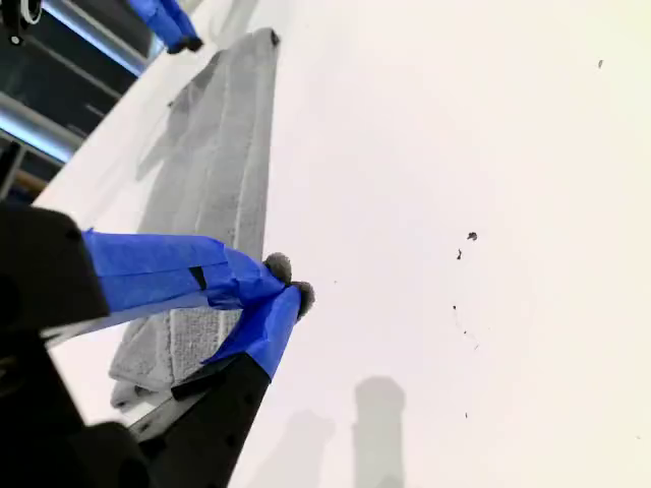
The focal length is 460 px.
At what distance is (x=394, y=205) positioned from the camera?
0.21 metres

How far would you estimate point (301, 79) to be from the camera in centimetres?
33.7

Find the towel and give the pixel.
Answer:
[214,173]

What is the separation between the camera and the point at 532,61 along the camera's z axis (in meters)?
0.20

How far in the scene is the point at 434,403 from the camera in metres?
0.16

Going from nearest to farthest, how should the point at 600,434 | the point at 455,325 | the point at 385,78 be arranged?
the point at 600,434, the point at 455,325, the point at 385,78

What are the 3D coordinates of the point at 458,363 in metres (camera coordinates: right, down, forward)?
(0.044, 0.041, 0.158)

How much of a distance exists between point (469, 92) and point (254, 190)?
0.15m

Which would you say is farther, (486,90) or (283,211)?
(283,211)

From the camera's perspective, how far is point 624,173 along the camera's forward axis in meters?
0.15

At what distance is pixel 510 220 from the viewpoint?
170 millimetres

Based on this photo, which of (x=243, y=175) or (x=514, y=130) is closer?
(x=514, y=130)

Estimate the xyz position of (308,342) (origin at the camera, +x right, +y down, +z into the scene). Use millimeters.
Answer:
(-10, 45, 211)

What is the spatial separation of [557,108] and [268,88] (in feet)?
0.80

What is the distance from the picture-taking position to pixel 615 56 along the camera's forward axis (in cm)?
17.2

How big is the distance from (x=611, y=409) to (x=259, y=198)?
223mm

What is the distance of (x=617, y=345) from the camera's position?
0.423 ft

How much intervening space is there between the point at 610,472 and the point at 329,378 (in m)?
0.10
